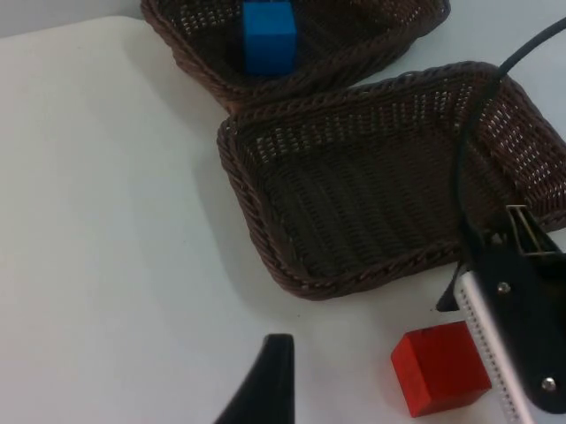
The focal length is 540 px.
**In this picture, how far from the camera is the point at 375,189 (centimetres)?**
50.4 cm.

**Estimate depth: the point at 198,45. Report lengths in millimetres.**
Approximately 595 mm.

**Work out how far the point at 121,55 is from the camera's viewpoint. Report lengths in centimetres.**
About 60.4 cm from the camera.

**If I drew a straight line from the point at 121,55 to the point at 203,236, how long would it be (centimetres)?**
approx 25.8 cm

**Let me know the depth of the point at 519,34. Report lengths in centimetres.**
Maybe 67.5 cm.

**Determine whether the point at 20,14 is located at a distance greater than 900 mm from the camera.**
Nope.

